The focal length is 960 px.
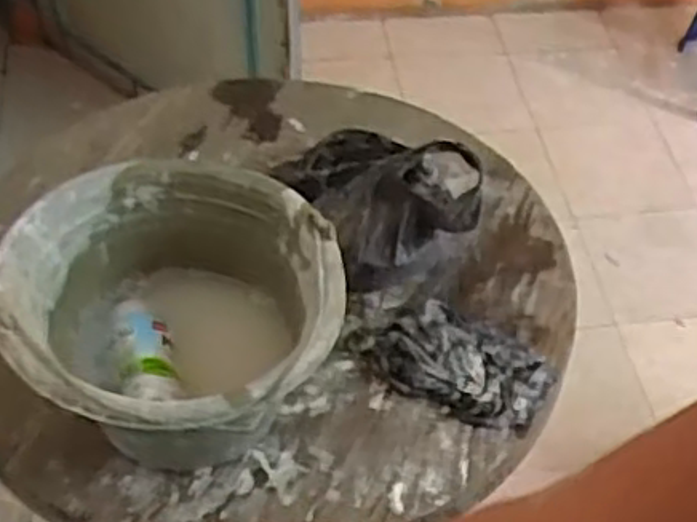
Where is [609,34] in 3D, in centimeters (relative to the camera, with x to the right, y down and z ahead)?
(71.3, -62.1, 258.0)

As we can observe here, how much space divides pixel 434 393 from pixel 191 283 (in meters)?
0.23

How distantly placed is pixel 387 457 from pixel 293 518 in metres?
0.09

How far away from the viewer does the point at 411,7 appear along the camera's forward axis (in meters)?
2.70

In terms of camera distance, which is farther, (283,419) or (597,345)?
(597,345)

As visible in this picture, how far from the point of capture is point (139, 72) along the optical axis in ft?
7.93

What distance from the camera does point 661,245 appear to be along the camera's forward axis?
6.866ft

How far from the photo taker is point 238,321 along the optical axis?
0.83m

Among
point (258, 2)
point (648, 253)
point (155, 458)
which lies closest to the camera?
point (155, 458)

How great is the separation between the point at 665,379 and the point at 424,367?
3.790 ft

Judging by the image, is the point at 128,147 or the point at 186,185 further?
the point at 128,147

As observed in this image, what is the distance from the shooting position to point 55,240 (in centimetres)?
78.7

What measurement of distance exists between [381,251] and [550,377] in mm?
195

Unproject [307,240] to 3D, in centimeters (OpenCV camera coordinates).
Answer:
(-3.1, -1.6, 76.9)

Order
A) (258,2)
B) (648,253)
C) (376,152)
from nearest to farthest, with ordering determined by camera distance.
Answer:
(376,152), (258,2), (648,253)

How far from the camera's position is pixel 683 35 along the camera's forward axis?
8.445 feet

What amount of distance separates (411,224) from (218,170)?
7.30 inches

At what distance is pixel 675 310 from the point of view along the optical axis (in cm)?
191.7

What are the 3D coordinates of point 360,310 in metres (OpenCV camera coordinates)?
(0.012, 0.048, 0.925)

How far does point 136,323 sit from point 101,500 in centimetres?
14.6

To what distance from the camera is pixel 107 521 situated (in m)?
0.76

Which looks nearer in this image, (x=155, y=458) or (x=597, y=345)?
(x=155, y=458)

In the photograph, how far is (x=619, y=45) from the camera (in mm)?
2555
